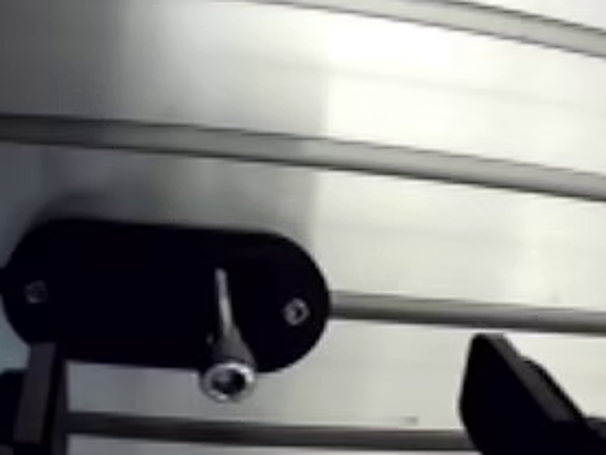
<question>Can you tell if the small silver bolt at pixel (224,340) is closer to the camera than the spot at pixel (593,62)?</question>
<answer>yes</answer>
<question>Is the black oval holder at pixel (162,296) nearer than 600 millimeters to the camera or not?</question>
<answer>yes</answer>
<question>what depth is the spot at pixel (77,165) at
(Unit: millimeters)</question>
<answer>252 millimeters</answer>
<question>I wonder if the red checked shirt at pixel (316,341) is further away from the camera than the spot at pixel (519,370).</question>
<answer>no red checked shirt in this image</answer>
